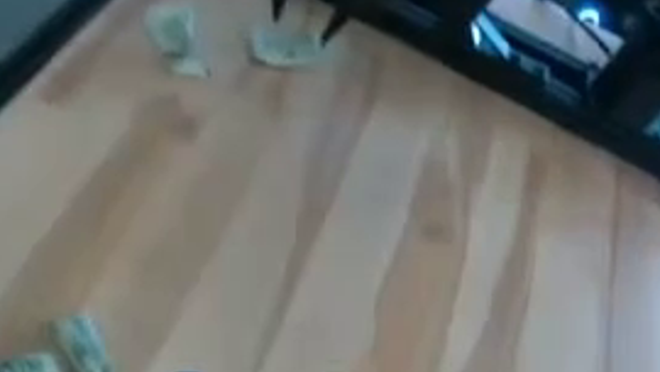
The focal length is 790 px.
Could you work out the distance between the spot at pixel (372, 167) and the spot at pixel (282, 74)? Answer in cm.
I'd say 8.9 cm.
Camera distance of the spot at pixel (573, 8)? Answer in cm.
It's roughly 71.1 cm from the lens.
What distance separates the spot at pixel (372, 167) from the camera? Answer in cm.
51.6 cm, roughly.
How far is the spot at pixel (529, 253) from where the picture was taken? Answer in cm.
The depth is 52.1 cm.
